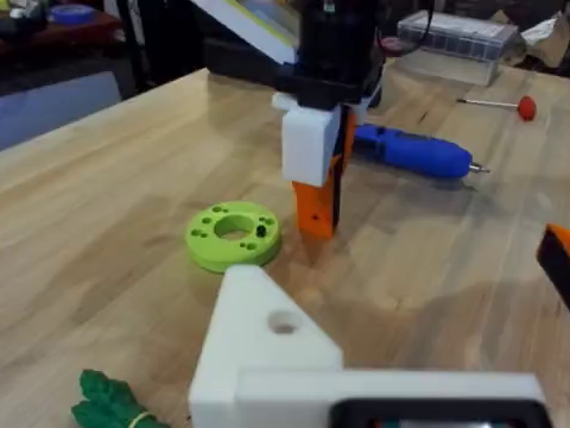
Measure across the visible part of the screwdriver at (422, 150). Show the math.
Real size ≈ 4.3 cm
Edge pixels: (417, 171), (426, 137)
Apparent size = √((426 − 417)² + (171 − 137)²) = 35 px
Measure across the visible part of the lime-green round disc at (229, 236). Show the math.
Real size ≈ 8.5 cm
Edge pixels: (186, 244), (279, 227)
Apparent size = √((279 − 186)² + (244 − 227)²) = 95 px
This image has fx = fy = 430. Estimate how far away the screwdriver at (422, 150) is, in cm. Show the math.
Depth = focal length × real size / apparent size = 430 × 4.3 / 35 = 52.8 cm
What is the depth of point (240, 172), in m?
0.53
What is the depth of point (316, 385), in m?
0.10
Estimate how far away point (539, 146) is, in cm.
62.0
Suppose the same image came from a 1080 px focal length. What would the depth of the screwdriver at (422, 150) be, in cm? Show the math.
Depth = focal length × real size / apparent size = 1080 × 4.3 / 35 = 132.7 cm
